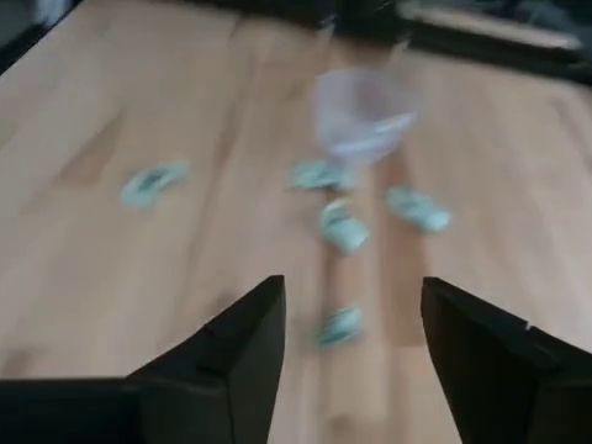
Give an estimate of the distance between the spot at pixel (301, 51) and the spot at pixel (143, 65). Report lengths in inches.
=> 7.6 in.
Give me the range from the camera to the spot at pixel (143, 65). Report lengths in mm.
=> 438 mm.
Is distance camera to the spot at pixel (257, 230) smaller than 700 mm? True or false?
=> True.
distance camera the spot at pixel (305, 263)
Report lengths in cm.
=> 30.2 cm.
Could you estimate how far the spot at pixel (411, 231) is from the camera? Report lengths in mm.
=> 338 mm.
